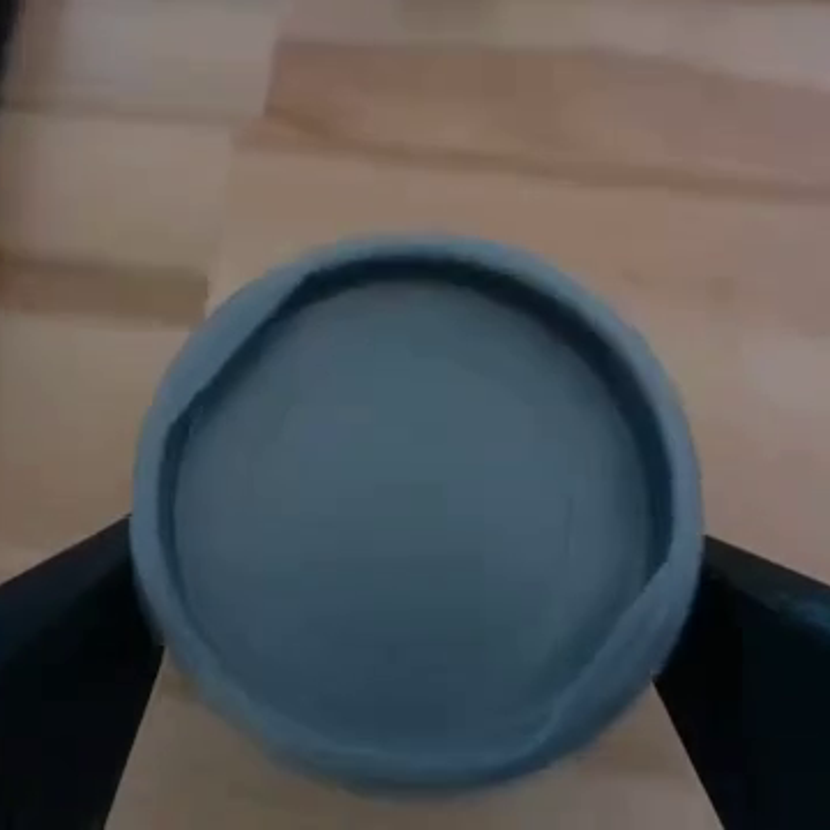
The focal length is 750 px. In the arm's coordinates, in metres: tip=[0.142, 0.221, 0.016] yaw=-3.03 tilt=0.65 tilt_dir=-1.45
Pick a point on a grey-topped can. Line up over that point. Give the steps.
Grey-topped can: at (411, 494)
Spot straight below the gripper: (411, 553)
Error right in the picture ≈ -0.002 m
Error up in the picture ≈ 0.004 m
Picture right, in the arm's axes = (cos(yaw), sin(yaw)) = (cos(-3.03), sin(-3.03)) = (-0.994, -0.111)
Picture up, in the arm's axes = (-sin(yaw), cos(yaw)) = (0.111, -0.994)
Move = error right · picture right + error up · picture up = -0.002 · (-0.994, -0.111) + 0.004 · (0.111, -0.994) = (0.002, -0.004) m
Target = tip + move = (0.142, 0.221) + (0.002, -0.004) = (0.144, 0.217) m
Length of the move = √(0.002² + (-0.004)²) = 0.004 m
Already lined up (within 0.02 m)? 0.004 < 0.02, so yes
